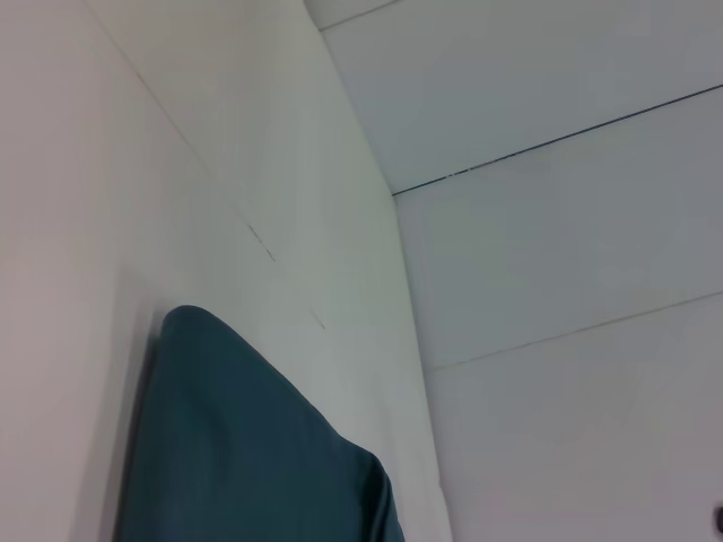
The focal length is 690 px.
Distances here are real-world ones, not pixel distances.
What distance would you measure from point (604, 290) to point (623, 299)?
0.03 metres

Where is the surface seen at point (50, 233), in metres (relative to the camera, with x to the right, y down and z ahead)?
(-0.124, -0.017, 0.283)

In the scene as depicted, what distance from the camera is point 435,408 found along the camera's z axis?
1.06 m

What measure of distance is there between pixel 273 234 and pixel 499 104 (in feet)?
2.38

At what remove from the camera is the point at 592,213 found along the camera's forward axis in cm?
113.1

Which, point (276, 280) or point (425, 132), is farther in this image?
point (425, 132)

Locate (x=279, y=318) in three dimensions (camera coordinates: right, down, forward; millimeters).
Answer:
(-56, 32, 516)

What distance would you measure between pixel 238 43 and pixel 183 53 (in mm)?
150

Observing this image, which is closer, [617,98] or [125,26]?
[125,26]

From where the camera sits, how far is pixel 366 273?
0.88 m

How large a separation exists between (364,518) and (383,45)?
742mm

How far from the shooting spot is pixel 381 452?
0.70 m

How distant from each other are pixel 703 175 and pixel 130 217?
997 mm

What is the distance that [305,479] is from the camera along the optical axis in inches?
18.23

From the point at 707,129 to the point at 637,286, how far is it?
1.004ft

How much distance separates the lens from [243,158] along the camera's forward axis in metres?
0.54

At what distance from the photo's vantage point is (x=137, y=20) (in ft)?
1.39

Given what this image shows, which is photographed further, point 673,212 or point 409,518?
point 673,212

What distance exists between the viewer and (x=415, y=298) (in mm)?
1182

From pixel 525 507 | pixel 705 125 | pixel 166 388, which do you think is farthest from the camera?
pixel 705 125

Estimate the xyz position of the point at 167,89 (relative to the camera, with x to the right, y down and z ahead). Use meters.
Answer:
(-0.118, -0.118, 0.437)

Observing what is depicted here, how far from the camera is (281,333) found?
1.681 ft

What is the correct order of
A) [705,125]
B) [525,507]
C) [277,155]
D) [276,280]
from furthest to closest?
1. [705,125]
2. [525,507]
3. [277,155]
4. [276,280]
